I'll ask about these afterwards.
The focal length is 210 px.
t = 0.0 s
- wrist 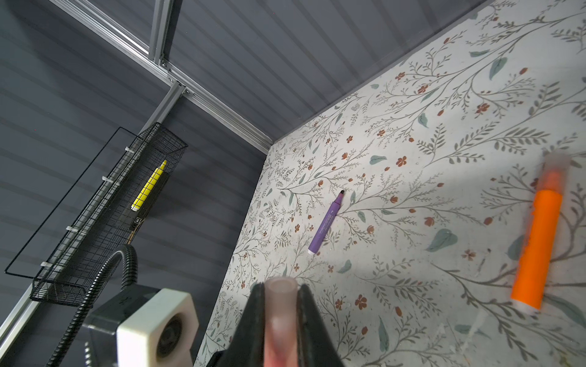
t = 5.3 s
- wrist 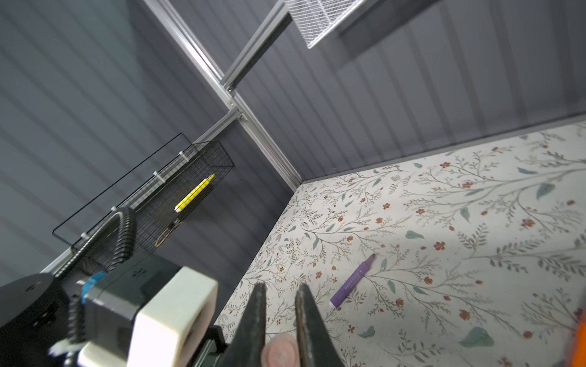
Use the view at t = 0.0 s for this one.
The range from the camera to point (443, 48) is 35.3 cm.
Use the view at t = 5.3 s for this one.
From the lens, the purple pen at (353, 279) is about 38.1 cm away.
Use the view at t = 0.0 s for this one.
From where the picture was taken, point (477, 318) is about 18.4 cm away.
